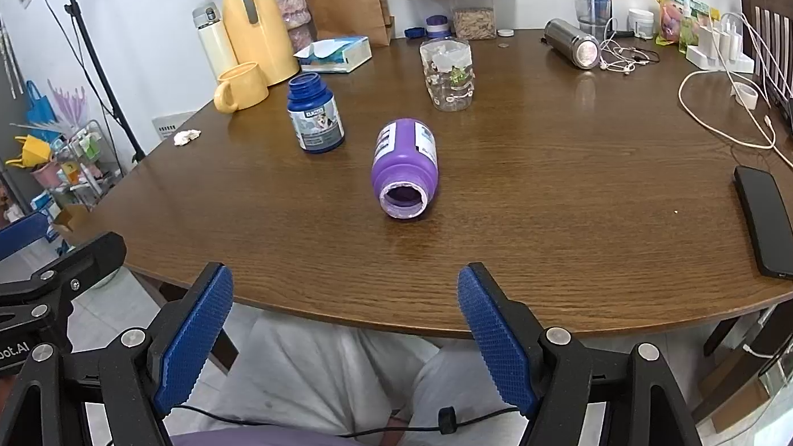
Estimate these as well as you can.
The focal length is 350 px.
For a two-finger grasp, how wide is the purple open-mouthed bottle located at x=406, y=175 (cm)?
It's about 5.9cm across.
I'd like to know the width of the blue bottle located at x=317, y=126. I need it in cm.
It measures about 5.9cm.
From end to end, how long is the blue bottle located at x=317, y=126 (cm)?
10.4cm.
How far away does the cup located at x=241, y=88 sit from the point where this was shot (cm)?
Somewhere near 67.2cm.
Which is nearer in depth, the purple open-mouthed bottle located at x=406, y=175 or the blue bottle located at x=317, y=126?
The purple open-mouthed bottle is nearer the lens.
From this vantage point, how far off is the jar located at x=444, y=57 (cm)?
Somewhere near 42.2cm.
